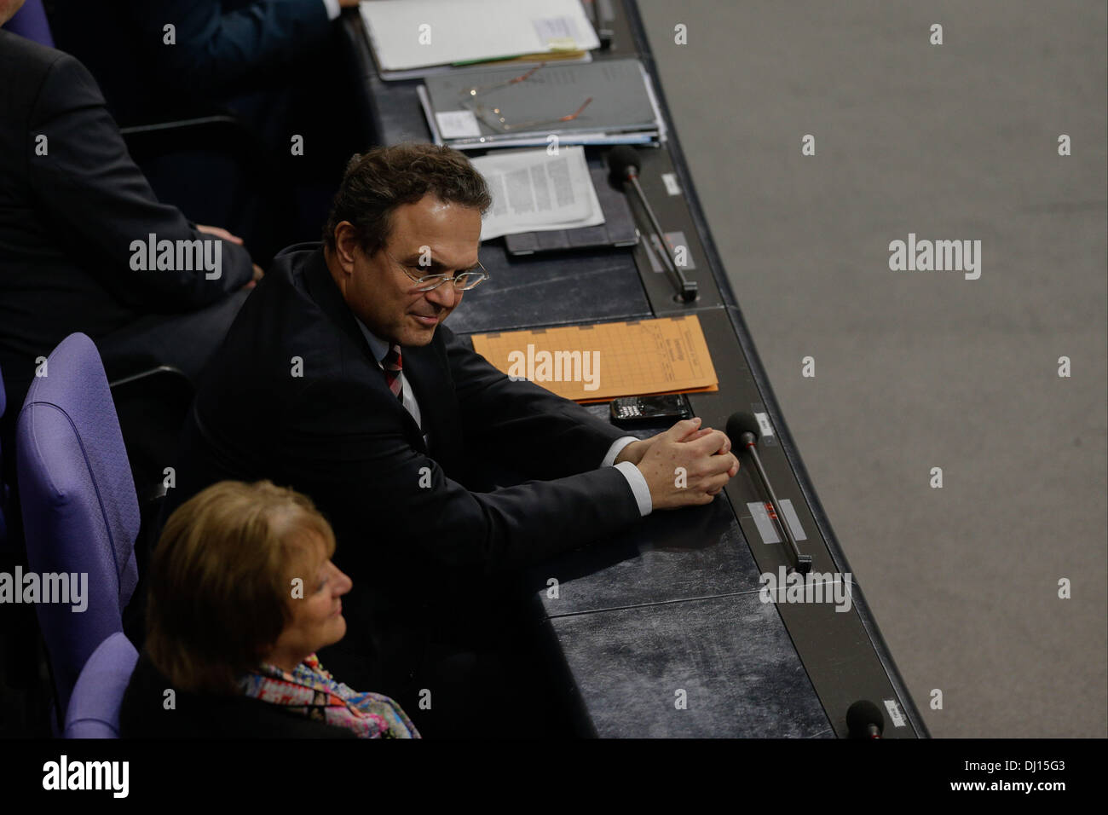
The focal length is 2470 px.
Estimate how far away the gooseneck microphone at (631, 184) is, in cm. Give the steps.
Edges: (614, 146), (684, 303)
Real span across the line of sight ~ 36.6 cm
Span in pixels = sqrt((684 - 614)**2 + (303 - 146)**2) = 172 px
Depth = focal length * real span / span in pixels = 2470 * 36.6 / 172 = 525.6 cm
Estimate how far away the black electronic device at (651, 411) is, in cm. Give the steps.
Edges: (609, 414), (692, 409)
Real span across the line of sight ~ 14.5 cm
Span in pixels = sqrt((692 - 609)**2 + (414 - 409)**2) = 83 px
Depth = focal length * real span / span in pixels = 2470 * 14.5 / 83 = 431.5 cm
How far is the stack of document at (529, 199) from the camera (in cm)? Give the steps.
Edges: (481, 228), (603, 212)
Real span across the line of sight ~ 25.8 cm
Span in pixels = sqrt((603 - 481)**2 + (228 - 212)**2) = 123 px
Depth = focal length * real span / span in pixels = 2470 * 25.8 / 123 = 518.1 cm
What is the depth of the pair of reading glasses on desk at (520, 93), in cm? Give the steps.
Edges: (462, 105), (597, 91)
Real span across the line of sight ~ 30.5 cm
Span in pixels = sqrt((597 - 462)**2 + (105 - 91)**2) = 136 px
Depth = focal length * real span / span in pixels = 2470 * 30.5 / 136 = 553.9 cm
